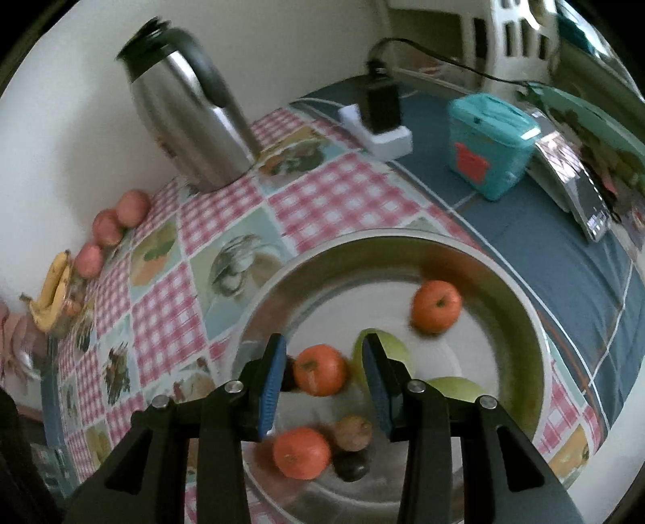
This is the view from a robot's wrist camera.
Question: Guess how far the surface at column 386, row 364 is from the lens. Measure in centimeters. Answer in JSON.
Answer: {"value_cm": 9.3}

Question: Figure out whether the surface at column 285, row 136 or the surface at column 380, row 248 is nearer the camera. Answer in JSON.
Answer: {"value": "surface at column 380, row 248"}

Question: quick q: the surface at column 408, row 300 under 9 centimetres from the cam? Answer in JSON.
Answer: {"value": false}

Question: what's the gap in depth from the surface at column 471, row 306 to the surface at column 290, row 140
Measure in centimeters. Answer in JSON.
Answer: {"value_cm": 16.5}

